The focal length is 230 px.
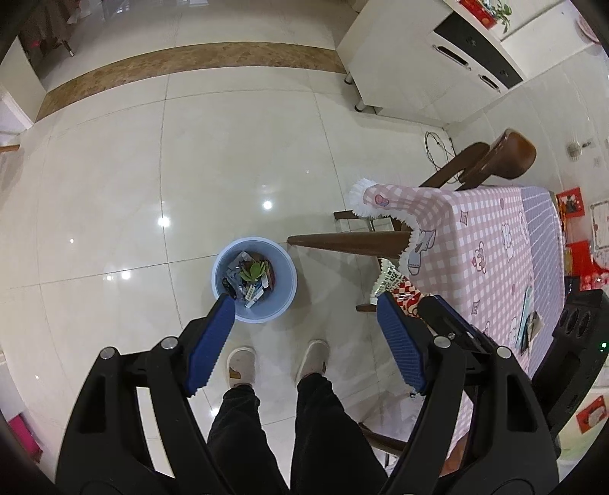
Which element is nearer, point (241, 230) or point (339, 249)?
point (339, 249)

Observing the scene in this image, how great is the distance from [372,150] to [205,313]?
112.8 cm

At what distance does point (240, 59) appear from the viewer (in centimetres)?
101.8

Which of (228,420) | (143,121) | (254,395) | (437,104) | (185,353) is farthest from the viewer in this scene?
(437,104)

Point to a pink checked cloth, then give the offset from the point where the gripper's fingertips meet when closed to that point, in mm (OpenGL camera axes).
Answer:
(483,243), offset (301, 20, -185)

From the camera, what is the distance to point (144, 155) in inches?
31.25

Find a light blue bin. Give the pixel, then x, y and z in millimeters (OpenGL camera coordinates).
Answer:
[254,280], at (-182, -157, -795)

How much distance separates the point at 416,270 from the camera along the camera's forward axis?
0.355 metres

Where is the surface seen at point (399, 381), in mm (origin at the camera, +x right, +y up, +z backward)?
(504, -795, -1020)

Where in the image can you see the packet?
(392,280)

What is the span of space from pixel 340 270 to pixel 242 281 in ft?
1.395

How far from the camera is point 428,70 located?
81.6 centimetres

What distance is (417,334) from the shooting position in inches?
3.15

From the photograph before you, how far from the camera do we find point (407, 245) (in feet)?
1.398

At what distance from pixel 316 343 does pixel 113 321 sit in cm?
85.2

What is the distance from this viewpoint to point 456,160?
46.6 cm

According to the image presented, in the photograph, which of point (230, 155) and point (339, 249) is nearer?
point (339, 249)

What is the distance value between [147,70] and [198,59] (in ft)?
1.009

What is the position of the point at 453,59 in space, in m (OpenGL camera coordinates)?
(0.693, 0.827, -0.705)

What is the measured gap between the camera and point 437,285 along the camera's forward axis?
0.321m
